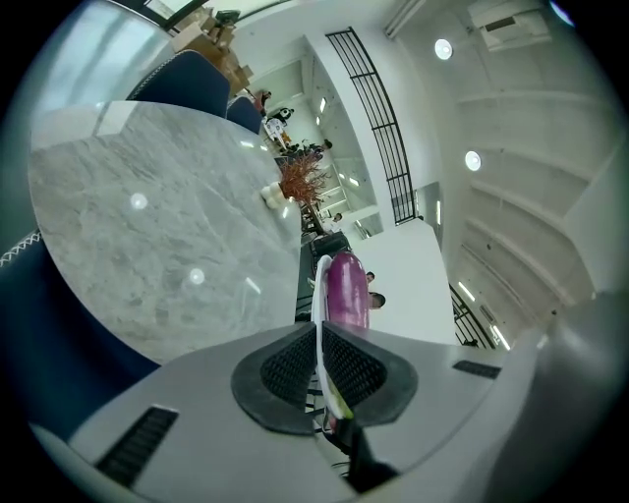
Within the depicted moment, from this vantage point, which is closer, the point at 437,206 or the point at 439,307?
the point at 439,307

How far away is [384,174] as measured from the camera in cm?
380.3

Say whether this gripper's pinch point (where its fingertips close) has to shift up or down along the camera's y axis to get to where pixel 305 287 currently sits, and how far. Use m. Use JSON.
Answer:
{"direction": "down", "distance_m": 0.609}

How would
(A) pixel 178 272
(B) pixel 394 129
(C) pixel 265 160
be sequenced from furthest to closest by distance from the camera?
(B) pixel 394 129, (C) pixel 265 160, (A) pixel 178 272

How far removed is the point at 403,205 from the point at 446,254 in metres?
3.532

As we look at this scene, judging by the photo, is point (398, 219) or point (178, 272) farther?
point (398, 219)

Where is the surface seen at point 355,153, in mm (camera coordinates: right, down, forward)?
(1144, -2897, 3912)

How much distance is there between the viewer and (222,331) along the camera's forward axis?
19.5 centimetres

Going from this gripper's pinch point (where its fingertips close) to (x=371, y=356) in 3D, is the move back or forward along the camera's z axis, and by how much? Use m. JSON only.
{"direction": "back", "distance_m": 0.049}

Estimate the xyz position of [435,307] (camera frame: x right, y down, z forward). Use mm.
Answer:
(2255, 1088, 2283)

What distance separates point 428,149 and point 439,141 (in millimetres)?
499

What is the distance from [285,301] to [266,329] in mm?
133

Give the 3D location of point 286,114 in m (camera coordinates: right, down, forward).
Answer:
(-1.270, -5.722, 4.885)

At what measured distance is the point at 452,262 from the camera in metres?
5.645

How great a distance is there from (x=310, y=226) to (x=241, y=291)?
3325 millimetres

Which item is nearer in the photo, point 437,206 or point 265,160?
point 265,160

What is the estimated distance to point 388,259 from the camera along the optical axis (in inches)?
144.54

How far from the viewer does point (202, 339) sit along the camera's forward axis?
158 mm

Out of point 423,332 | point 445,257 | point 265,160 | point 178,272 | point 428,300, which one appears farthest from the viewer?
point 445,257

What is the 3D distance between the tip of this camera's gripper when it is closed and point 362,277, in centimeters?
5.7

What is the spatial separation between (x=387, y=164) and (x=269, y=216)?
14.871 ft

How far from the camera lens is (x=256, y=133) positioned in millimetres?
749

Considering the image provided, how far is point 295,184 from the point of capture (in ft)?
1.588

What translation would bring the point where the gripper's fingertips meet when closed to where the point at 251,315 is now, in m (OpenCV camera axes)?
(-0.139, 0.077, 0.160)

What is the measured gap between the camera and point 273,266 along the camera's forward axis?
440 millimetres

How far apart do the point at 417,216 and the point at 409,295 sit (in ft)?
11.240

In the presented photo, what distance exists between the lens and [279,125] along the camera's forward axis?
2533 millimetres
